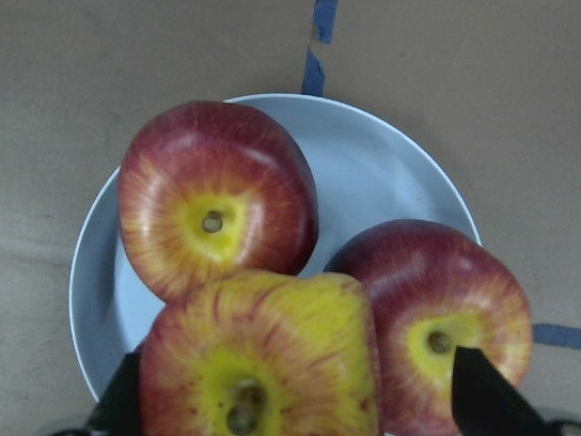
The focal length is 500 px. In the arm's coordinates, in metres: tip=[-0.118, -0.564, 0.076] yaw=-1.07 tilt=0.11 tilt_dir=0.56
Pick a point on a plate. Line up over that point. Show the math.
Plate: pixel (375, 177)
Going straight down, the gripper lands at: (299, 362)
Offset right in the image ≈ 0.039 m
Offset up in the image ≈ 0.059 m
Image right, in the arm's axes = (cos(yaw), sin(yaw)) = (cos(-1.07), sin(-1.07)) = (0.480, -0.877)
Image up, in the arm's axes = (-sin(yaw), cos(yaw)) = (0.877, 0.480)
Move = offset right * image right + offset up * image up = 0.039 * (0.480, -0.877) + 0.059 * (0.877, 0.480) = (0.070, -0.006) m
Goal = tip + move = (-0.118, -0.564) + (0.070, -0.006) = (-0.048, -0.570) m
Distance to move = sqrt(0.070^2 + (-0.006)^2) = 0.070 m
Lined up before the move (within 0.02 m)? 0.070 >= 0.02, so no
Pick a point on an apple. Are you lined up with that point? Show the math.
Apple: pixel (219, 199)
Going straight down, the gripper lands at: (299, 362)
Offset right in the image ≈ -0.024 m
Offset up in the image ≈ 0.053 m
Image right, in the arm's axes = (cos(yaw), sin(yaw)) = (cos(-1.07), sin(-1.07)) = (0.480, -0.877)
Image up, in the arm's axes = (-sin(yaw), cos(yaw)) = (0.877, 0.480)
Move = offset right * image right + offset up * image up = -0.024 * (0.480, -0.877) + 0.053 * (0.877, 0.480) = (0.035, 0.046) m
Goal = tip + move = (-0.118, -0.564) + (0.035, 0.046) = (-0.083, -0.518) m
Distance to move = sqrt(0.035^2 + 0.046^2) = 0.058 m
Lined up (within 0.02 m)? 0.058 >= 0.02, so no
